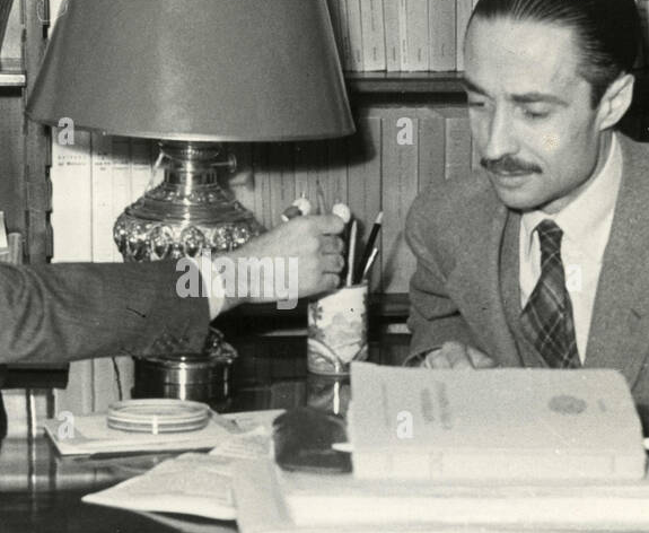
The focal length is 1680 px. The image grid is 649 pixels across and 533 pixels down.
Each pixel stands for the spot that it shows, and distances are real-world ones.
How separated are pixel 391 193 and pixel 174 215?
0.74 m

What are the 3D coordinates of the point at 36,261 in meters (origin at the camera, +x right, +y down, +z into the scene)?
(-0.45, -0.01, 2.60)

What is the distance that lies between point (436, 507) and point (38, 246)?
1479mm

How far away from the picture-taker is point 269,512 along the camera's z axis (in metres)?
1.29

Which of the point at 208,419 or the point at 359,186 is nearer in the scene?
the point at 208,419

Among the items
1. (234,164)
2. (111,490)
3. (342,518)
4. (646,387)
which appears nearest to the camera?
(342,518)

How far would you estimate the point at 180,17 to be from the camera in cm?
202

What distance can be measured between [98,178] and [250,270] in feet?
2.44

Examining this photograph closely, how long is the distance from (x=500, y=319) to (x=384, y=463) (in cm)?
80

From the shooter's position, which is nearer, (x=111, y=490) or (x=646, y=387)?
(x=111, y=490)

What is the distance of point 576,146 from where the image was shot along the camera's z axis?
194 centimetres

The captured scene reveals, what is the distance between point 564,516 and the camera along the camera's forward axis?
1.23 meters

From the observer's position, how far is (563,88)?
6.32 ft

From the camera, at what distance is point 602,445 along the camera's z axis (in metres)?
1.26

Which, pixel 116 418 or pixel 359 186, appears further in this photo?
pixel 359 186

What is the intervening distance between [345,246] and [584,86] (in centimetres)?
35

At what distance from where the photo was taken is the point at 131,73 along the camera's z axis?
2.03 meters

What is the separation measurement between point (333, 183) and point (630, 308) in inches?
38.1

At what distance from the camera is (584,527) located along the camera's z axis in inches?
48.6

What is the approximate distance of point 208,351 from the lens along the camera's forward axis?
197 centimetres

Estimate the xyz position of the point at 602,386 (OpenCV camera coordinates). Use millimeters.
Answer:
(223, 97, 1356)

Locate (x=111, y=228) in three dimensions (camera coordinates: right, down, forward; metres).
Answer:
(-0.34, -0.06, 2.66)

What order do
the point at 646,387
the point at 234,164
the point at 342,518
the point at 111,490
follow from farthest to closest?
the point at 234,164, the point at 646,387, the point at 111,490, the point at 342,518
